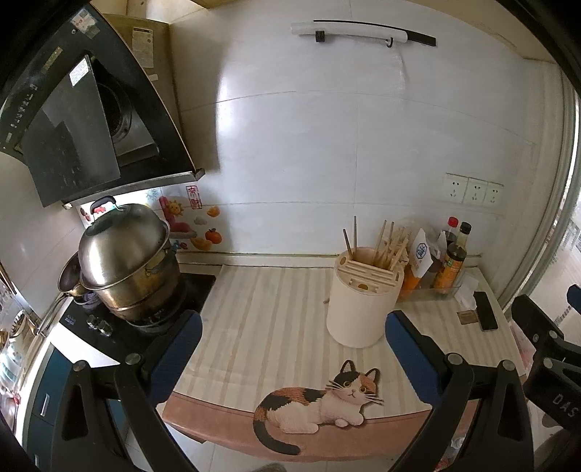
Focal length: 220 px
- Tell me: point <296, 157> or point <324, 386>, which is nearer the camera?
= point <324, 386>
- Estimate the camera's range to the cream round utensil holder at <359, 304>. Measure in inches. Leave out the unit.
= 15.6
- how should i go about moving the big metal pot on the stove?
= check that it's cool first, then hold it by both side handles and keep it level so the lid doesn't slide off.
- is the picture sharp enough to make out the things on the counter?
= yes, it's fairly sharp and the items on the counter are easy to make out.
- Looking at this photo, is point <282, 431> or the steel steamer pot at <126, 262> farther from where the picture was taken?
= steel steamer pot at <126, 262>
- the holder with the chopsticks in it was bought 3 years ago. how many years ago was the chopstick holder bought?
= 3 years ago
- please estimate depth for point <204, 88>
Measure in inches. Leave out the unit.
= 16.5
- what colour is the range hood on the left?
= black
